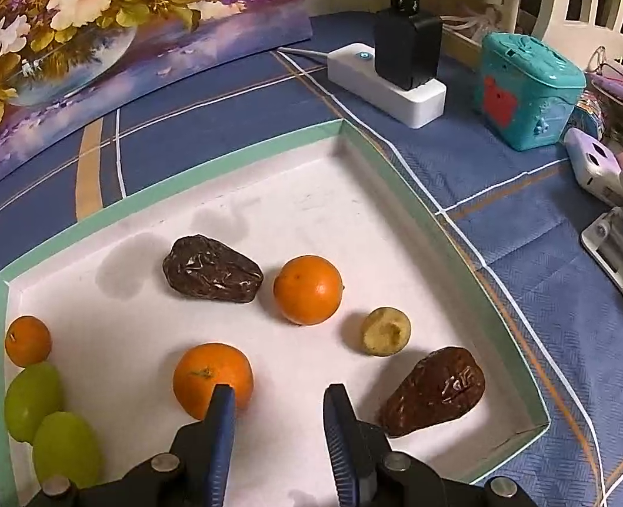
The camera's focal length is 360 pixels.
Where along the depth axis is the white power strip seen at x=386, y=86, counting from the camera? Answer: 11 in.
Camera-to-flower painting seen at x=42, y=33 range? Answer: 10 in.
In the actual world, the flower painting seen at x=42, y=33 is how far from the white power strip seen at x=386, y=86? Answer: 14 in.
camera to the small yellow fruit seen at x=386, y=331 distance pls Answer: 7 in.
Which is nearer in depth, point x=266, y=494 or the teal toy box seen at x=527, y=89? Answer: Point x=266, y=494.
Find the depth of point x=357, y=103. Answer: 12 in.
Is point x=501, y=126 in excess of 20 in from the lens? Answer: No.
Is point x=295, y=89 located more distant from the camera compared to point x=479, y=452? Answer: Yes.
